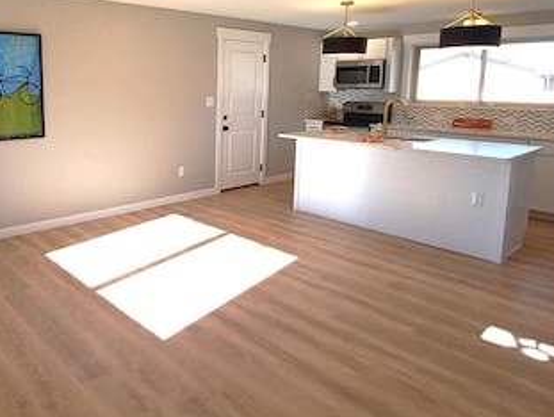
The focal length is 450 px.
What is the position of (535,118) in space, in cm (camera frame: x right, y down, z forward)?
(294, -114, 597)

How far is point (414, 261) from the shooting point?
4120 millimetres

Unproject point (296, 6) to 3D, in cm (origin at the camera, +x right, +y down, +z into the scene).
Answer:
(18, -223, 480)

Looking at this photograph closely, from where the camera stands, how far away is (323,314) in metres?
3.09

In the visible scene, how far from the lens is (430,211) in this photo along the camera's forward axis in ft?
14.7

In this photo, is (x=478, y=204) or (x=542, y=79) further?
(x=542, y=79)

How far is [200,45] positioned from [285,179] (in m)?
2.57

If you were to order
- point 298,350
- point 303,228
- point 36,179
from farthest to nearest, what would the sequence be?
point 303,228 → point 36,179 → point 298,350

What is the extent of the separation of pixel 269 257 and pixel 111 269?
4.32ft

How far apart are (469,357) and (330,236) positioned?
1942mm

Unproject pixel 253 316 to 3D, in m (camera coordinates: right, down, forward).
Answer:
(-0.19, 0.65, 2.96)

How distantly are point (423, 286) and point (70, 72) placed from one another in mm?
3562

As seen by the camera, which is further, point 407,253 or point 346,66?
point 346,66

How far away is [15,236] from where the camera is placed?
3.89 metres

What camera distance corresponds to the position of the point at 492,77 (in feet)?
20.3

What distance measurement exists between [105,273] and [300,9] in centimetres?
362

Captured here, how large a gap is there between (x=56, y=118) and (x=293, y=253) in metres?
2.56

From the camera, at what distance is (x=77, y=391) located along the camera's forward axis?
2.13 m

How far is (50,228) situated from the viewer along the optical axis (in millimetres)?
4162

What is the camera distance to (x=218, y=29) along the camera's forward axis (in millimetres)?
5360

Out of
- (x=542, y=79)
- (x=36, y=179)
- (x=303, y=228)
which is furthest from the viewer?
(x=542, y=79)

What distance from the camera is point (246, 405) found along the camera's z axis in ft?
7.25

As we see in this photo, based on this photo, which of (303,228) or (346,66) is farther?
(346,66)
